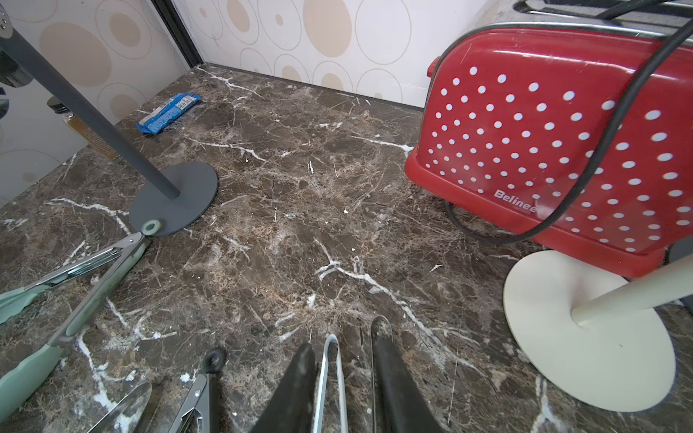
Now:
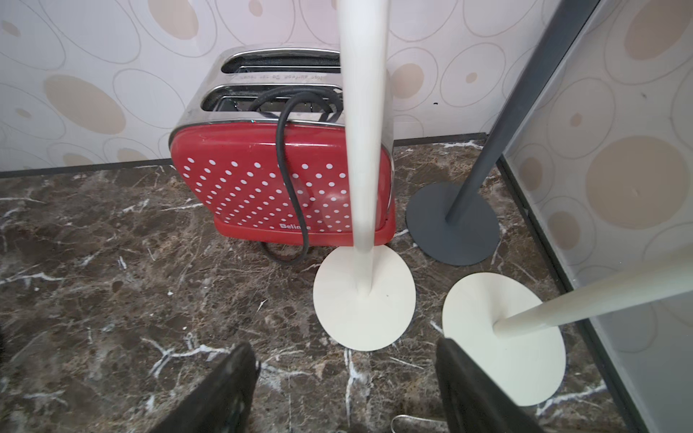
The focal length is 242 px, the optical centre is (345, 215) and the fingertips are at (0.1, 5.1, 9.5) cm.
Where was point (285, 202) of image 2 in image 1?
[547, 162]
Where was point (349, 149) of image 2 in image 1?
out of view
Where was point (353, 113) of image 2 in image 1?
out of view
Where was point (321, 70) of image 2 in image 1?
out of view
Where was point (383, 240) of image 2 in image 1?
[627, 271]
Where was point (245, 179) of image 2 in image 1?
[524, 113]
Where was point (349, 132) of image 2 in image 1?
out of view
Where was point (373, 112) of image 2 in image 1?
out of view
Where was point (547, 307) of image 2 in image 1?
out of view
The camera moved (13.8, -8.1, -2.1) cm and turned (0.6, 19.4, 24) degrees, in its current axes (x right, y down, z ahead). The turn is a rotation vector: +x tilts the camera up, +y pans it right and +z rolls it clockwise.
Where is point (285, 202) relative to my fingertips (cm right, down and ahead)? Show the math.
Match in image 1: (547, 162)
Lens distortion: small
Corrected for the turn = (547, 162) rotated by (-0.6, -19.4, -24) degrees = (407, 124)
Shift in x = 407 - 285 = 122 px
Pixels from centre = 407 - 345 = 62 px
Depth = (focal length × move right - pixels from centre × move ahead) / shift = (242 × 13.8 - 62 × (-2.1)) / 122 = (3339.6 - (-130.2)) / 122 = 3469.8 / 122 = 28.4 cm
Right of the camera = (x - centre x) × depth / focal length = (285 - 345) × 28.4 / 242 = -7.0 cm
Down from the camera = (y - centre y) × depth / focal length = (202 - 215) × 28.4 / 242 = -1.5 cm
From the fingertips = (right, down, depth) - fingertips = (-7.0, -1.5, 28.4) - (0.1, 5.1, 9.5) = (-7.1, -6.6, 18.9) cm
Is that point where the fingertips would close? no
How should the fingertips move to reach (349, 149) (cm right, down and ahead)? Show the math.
Match in image 1: out of view, so can't triangulate
Depth by eye ≈ 13.0 cm
Right of the camera ≈ 0.2 cm
Down from the camera ≈ -3.3 cm
From the fingertips = (right, down, depth) - fingertips = (0.2, -3.3, 13.0) - (0.1, 5.1, 9.5) = (0.1, -8.4, 3.5) cm
Is that point where the fingertips would close? no
